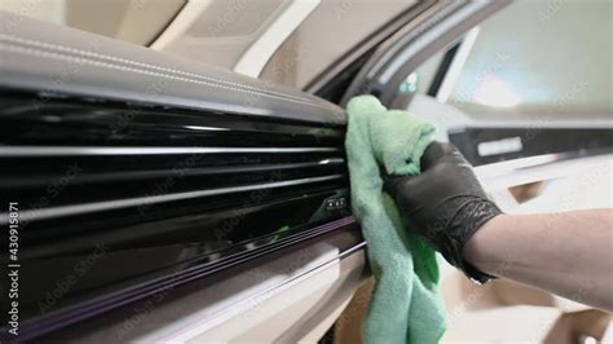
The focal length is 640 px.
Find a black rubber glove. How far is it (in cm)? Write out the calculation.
Location: (445, 203)
Edge pixels: (424, 153), (479, 282)
Span in pixels = sqrt((479 - 424)**2 + (282 - 153)**2) = 140 px
Physical span ~ 13.5 cm
Distance from the camera = focal length * physical span / span in pixels = 640 * 13.5 / 140 = 61.7 cm
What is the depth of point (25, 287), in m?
0.405
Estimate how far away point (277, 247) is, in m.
0.569
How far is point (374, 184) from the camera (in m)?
0.657
